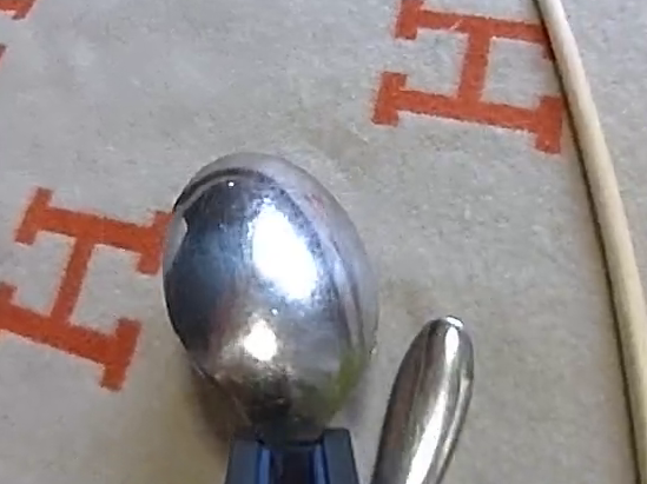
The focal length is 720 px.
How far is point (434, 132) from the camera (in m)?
0.165
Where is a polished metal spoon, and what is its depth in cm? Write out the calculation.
Location: (426, 415)
Opposite edges: (386, 405), (462, 425)
Apparent size = sqrt((462 - 386)^2 + (425 - 405)^2) = 79 px
Physical size ≈ 1.5 cm
Distance from the camera = focal length * physical size / apparent size = 720 * 1.5 / 79 = 13.7 cm
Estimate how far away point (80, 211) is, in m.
0.181
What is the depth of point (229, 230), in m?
0.134
